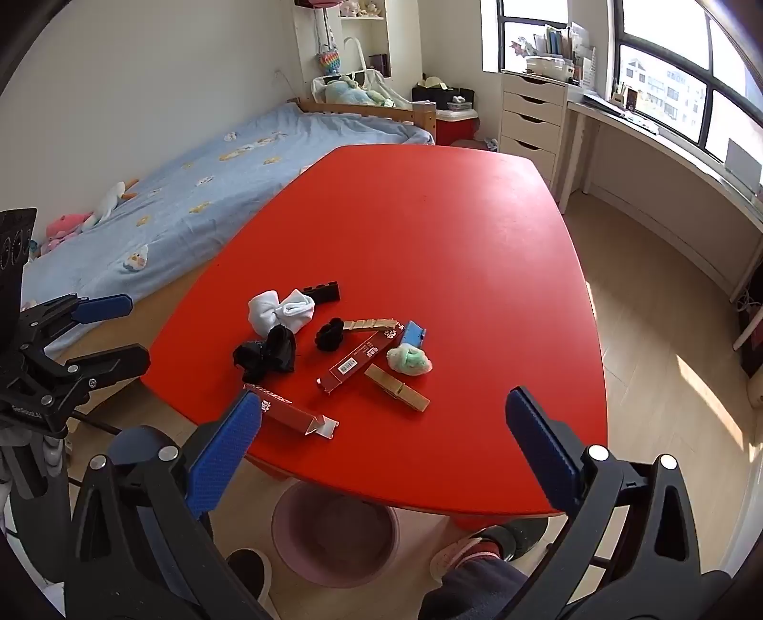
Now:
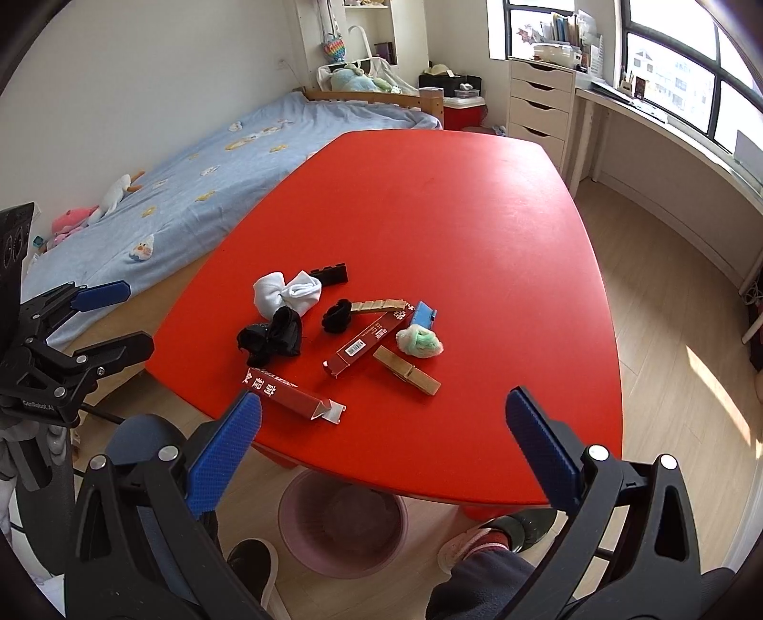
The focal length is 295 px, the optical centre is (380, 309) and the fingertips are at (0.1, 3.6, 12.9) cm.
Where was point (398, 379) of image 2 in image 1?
[389, 396]
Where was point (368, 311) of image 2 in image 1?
[359, 330]
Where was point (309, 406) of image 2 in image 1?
[303, 422]
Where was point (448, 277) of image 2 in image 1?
[437, 296]
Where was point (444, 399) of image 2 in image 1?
[433, 415]
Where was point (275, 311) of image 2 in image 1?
[270, 329]
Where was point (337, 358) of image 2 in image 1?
[330, 376]
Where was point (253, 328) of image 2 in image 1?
[248, 345]
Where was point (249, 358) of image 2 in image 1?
[244, 375]
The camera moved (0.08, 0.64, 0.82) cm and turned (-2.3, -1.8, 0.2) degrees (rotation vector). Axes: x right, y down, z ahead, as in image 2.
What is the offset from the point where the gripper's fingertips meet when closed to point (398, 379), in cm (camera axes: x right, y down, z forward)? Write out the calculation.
Same point in image 1: (389, 396)
Lens distortion: small
Without the rotation = (389, 396) rotated by (2.3, 1.8, -0.2) degrees = (398, 383)
Parallax in y = 383 - 379 = 4 px, too small to triangulate
Estimated depth: about 23.5 cm
Right of the camera = (x - centre x) * depth / focal length = (398 - 380) * 23.5 / 295 = 1.4 cm
Down from the camera = (y - centre y) * depth / focal length = (379 - 309) * 23.5 / 295 = 5.6 cm
Offset = (right, down, depth) - fingertips = (1.4, 5.6, 23.5) - (0.1, 3.6, 12.9) = (1.3, 2.0, 10.6) cm
Would closing now pinch that exact spot? no
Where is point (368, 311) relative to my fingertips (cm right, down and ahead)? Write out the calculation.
Same point in image 1: (359, 330)
Lens distortion: small
Without the rotation = (359, 330) rotated by (2.3, 1.8, -0.2) degrees = (368, 318)
Parallax in y = 318 - 311 = 7 px, too small to triangulate
Estimated depth: about 26.9 cm
Right of the camera = (x - centre x) * depth / focal length = (368 - 380) * 26.9 / 295 = -1.1 cm
Down from the camera = (y - centre y) * depth / focal length = (311 - 309) * 26.9 / 295 = 0.2 cm
Offset = (right, down, depth) - fingertips = (-1.1, 0.2, 26.9) - (0.1, 3.6, 12.9) = (-1.2, -3.4, 14.0) cm
Would closing now pinch that exact spot? no
